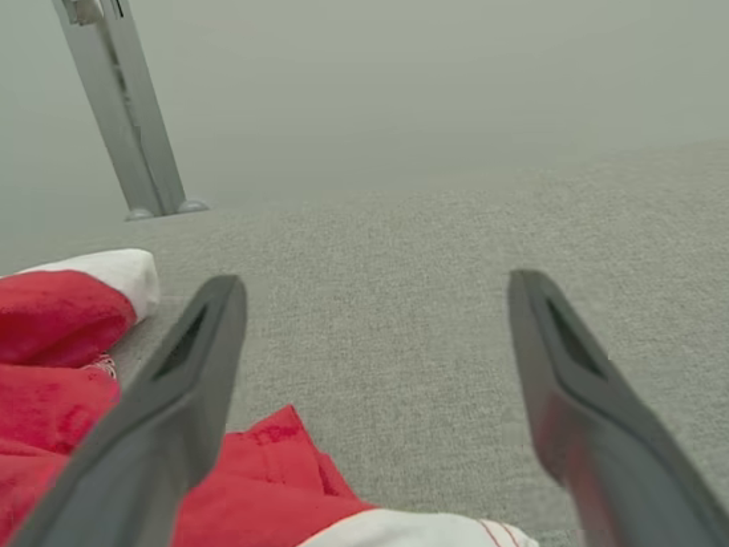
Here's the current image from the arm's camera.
(1) Need to know if pixel (588, 475) is further from the camera than pixel (312, 142).
Solution: Nope
(2) Need to know if pixel (600, 138) is further from the camera than pixel (279, 537).
Solution: Yep
(3) Need to know if pixel (335, 179) is further from the camera than pixel (361, 534).
Solution: Yep
